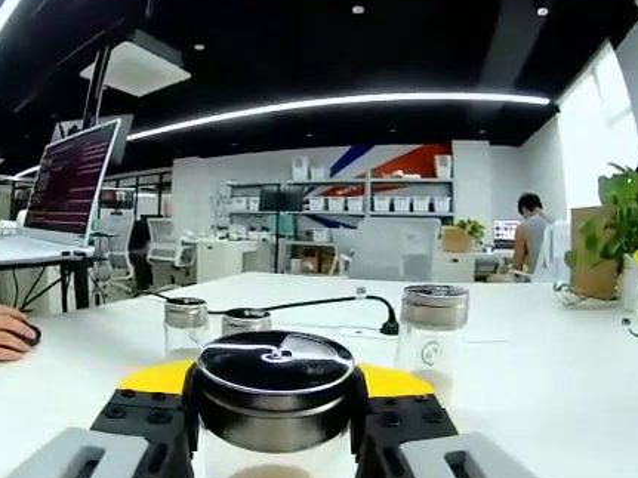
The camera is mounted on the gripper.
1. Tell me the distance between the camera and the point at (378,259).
5.0 ft.
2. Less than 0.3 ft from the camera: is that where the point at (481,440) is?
Yes.
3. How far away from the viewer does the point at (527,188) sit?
13.5 ft.
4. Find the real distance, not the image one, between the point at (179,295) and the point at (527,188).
16.7 ft.
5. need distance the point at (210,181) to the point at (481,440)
17.6 ft.
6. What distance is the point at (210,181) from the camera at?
16.4 ft.
